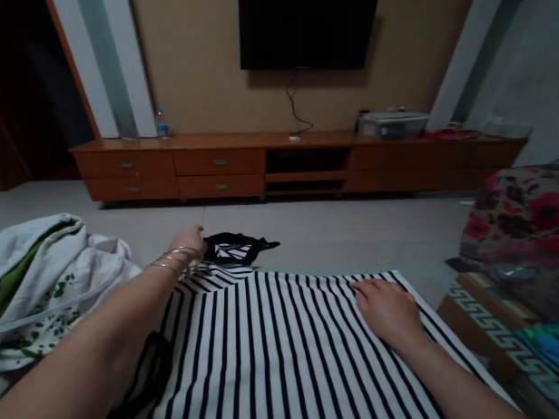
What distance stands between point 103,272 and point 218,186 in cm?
127.1

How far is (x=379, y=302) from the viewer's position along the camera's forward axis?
1.322 ft

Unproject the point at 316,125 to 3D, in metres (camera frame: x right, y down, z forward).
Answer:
(0.234, -0.748, 1.992)

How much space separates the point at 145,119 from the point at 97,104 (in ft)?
0.92

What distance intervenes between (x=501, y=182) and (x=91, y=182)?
75.32 inches

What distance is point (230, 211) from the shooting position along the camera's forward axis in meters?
1.91

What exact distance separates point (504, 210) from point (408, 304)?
789 mm

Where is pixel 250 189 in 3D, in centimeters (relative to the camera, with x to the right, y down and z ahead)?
(-18.5, -15.6, 173.2)

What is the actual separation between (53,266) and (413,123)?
1990 millimetres

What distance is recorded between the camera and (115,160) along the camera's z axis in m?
1.54

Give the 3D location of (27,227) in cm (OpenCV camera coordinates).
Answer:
(-42.4, 4.1, 43.1)

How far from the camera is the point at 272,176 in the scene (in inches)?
67.91

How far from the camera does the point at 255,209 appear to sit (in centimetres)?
196.0

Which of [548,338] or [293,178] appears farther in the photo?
[293,178]

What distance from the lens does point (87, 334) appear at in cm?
21.7

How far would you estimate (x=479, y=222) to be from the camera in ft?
3.57

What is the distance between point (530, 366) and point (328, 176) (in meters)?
1.51

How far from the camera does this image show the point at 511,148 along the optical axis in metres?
1.89

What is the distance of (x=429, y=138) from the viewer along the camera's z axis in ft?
6.01
